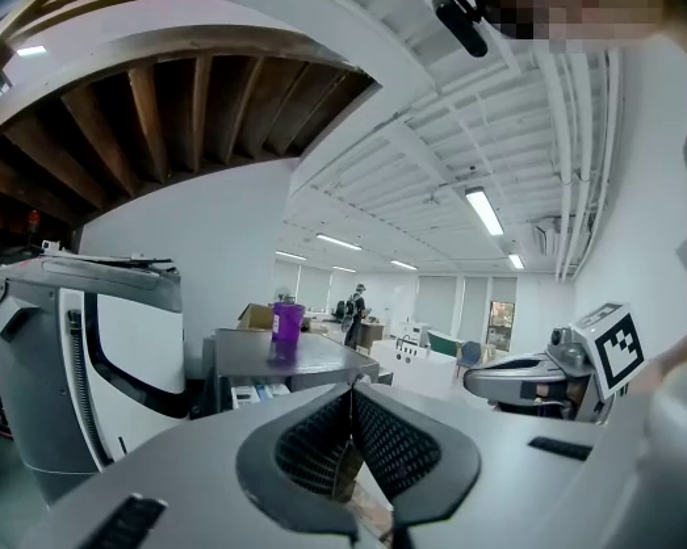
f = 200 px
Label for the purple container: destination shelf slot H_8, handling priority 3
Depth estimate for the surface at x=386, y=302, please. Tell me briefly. Looks like 21.2 ft.
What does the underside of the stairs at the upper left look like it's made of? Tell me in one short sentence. It appears to be made of dark brown wood.
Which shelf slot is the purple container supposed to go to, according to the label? Shelf slot H_8
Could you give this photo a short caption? Gripper's view of a bright white workspace
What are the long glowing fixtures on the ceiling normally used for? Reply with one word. Lighting
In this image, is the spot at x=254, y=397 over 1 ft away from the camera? Yes
